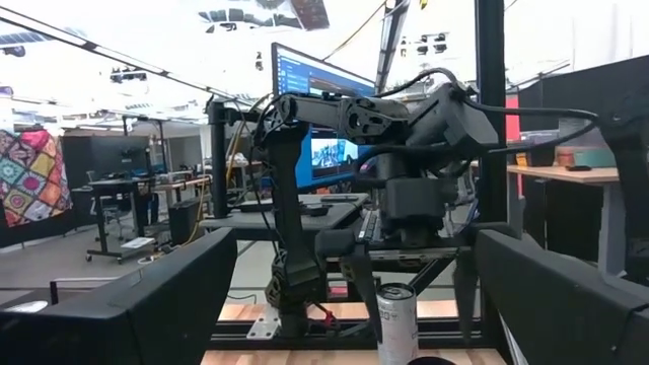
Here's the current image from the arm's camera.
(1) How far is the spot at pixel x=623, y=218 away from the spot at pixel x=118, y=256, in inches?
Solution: Approximately 176.3 in.
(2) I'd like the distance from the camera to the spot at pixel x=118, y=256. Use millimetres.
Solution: Around 3644 mm.
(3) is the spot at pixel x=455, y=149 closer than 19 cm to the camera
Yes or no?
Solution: No
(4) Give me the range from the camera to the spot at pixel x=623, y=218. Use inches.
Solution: That's 75.3 in.
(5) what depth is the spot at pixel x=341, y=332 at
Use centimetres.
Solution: 60.5 cm or so.
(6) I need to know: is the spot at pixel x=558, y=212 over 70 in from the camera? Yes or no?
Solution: Yes
